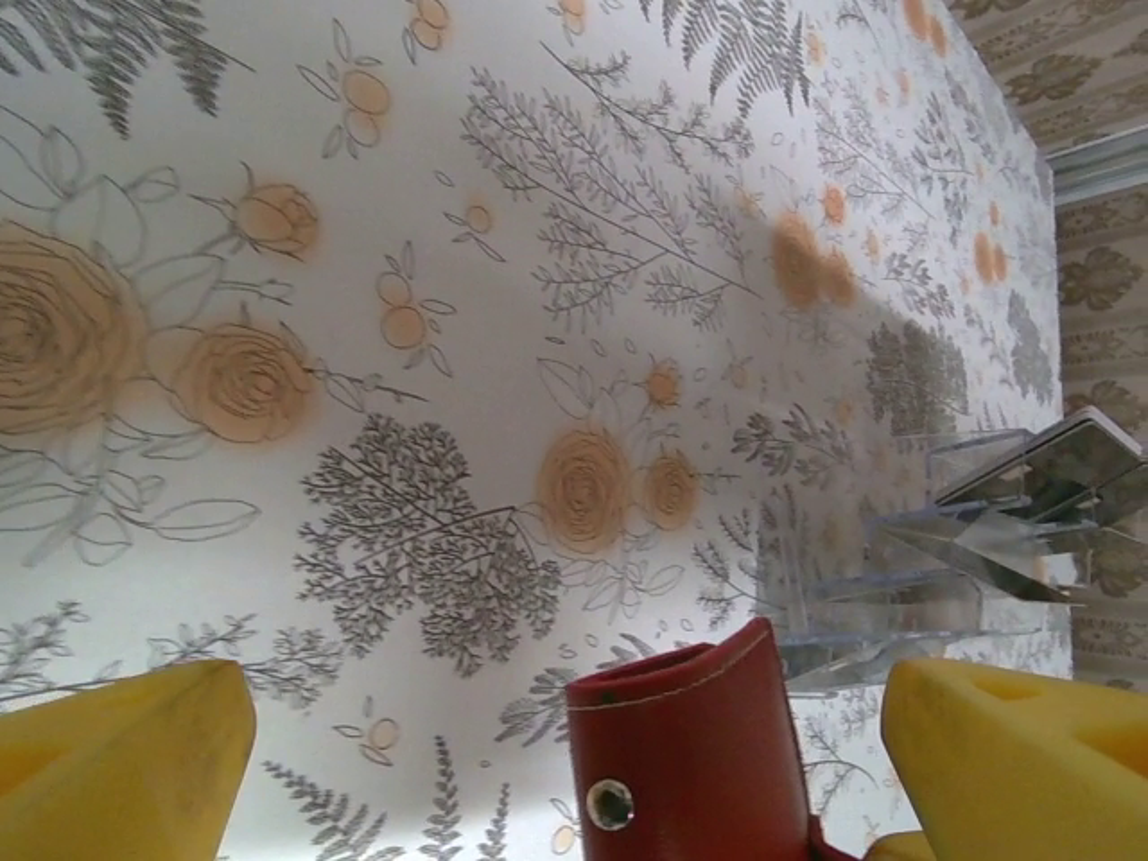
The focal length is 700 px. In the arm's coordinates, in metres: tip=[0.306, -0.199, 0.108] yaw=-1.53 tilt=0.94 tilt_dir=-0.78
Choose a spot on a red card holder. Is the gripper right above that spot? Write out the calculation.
Red card holder: at (684, 739)
Going straight down, the gripper lands at: (304, 623)
Offset right in the image ≈ 0.028 m
Offset up in the image ≈ -0.014 m
Image right, in the arm's axes = (cos(yaw), sin(yaw)) = (cos(-1.53), sin(-1.53)) = (0.041, -0.999)
Image up, in the arm's axes = (-sin(yaw), cos(yaw)) = (0.999, 0.041)
Move = offset right × image right + offset up × image up = 0.028 × (0.041, -0.999) + (-0.014) × (0.999, 0.041) = (-0.013, -0.029) m
New position = tip + move = (0.306, -0.199) + (-0.013, -0.029) = (0.293, -0.228) m
Distance to move = √((-0.013)² + (-0.029)²) = 0.032 m
Lined up (within 0.02 m)? 0.032 ≥ 0.02, so no
